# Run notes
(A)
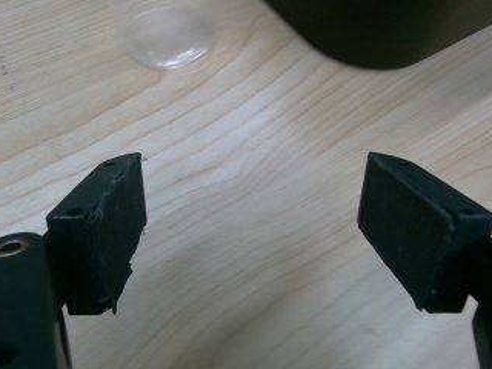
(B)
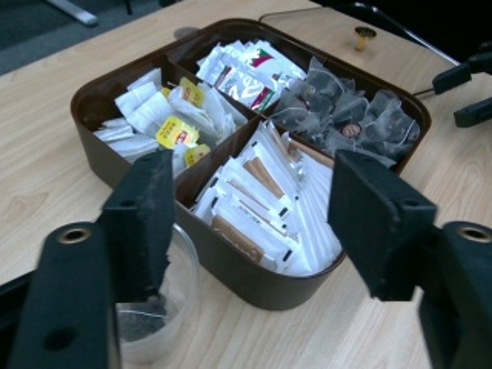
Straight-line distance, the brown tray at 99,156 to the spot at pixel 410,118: 11.2 inches.
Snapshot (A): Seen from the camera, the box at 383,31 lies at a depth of 5.9 inches.
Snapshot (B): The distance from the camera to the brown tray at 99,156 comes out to 10.5 inches.
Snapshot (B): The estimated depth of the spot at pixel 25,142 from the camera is 12.3 inches.
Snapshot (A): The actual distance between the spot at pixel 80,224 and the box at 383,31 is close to 5.8 inches.
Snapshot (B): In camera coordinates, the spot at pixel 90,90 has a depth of 11.2 inches.
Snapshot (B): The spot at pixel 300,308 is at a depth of 9.9 inches.
